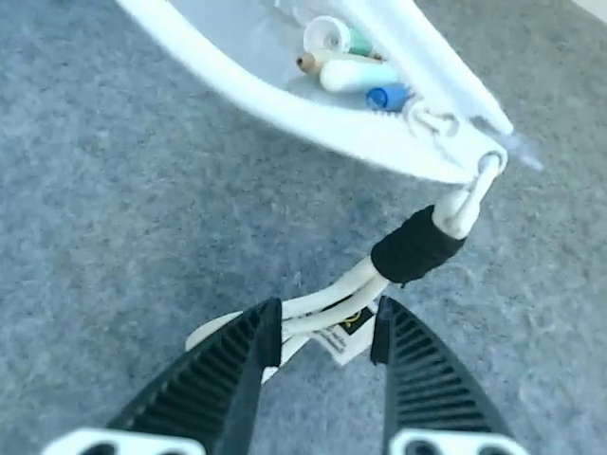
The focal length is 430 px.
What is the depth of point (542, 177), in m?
0.250
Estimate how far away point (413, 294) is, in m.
0.198
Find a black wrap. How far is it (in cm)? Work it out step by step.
Position in the image: (412, 248)
Opposite edges: (399, 227), (432, 268)
Apparent span = √((432 - 399)² + (268 - 227)²) = 53 px
Real span ≈ 1.6 cm
Distance from the camera = focal length × real span / apparent span = 430 × 1.6 / 53 = 13.0 cm
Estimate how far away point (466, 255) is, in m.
0.214
